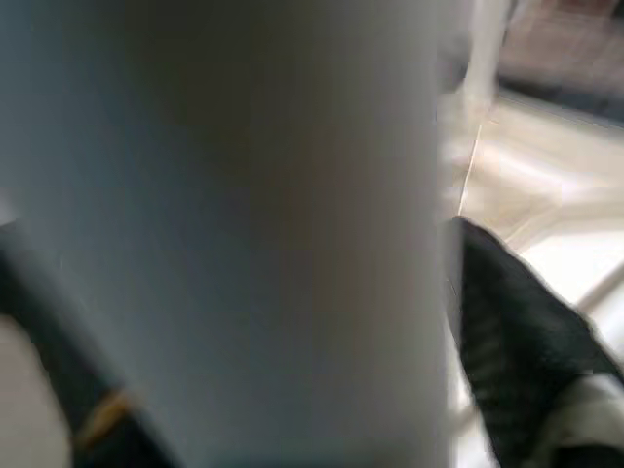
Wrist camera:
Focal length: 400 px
Q1. What's the distance between the tube at (x=253, y=223) and the surface at (x=374, y=255)?
A1. 1.6cm

Q2. So how far is the surface at (x=108, y=179) from the surface at (x=409, y=301)?
A2. 4.2cm

Q3. Work out how much farther the surface at (x=381, y=402) lies from the camera than the surface at (x=162, y=37) does.
A3. 3.4cm

Q4. Between the surface at (x=162, y=37) and the surface at (x=381, y=51), how far is it?
A4. 2.2cm

Q5. Which one is deeper in the image, the surface at (x=108, y=179) or the surface at (x=385, y=403)?
A5. The surface at (x=385, y=403)

Q6. Compute the norm of the vector from the surface at (x=385, y=403) to the surface at (x=381, y=402).
A6. 0.1cm

Q7. What's the depth to the tube at (x=253, y=223)?
A7. 4.7cm

